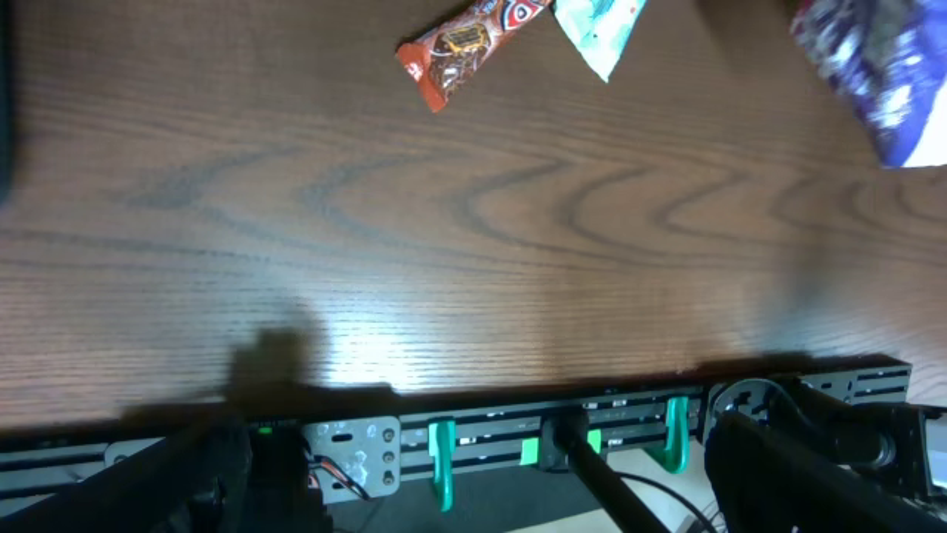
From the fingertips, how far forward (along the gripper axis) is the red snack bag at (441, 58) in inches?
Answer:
12.2 inches.
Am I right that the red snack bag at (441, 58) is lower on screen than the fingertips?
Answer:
No.
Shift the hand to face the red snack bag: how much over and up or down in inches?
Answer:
1.0 inches left, 2.2 inches up.
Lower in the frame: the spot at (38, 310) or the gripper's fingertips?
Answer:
The gripper's fingertips.
